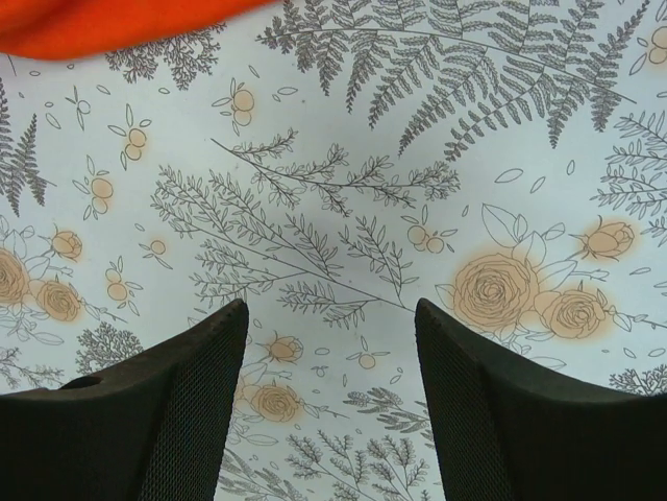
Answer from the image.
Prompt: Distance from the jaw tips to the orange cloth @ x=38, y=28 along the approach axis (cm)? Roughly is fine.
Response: 12 cm

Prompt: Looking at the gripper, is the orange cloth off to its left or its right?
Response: Left

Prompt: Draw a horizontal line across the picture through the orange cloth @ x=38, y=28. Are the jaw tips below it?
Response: Yes

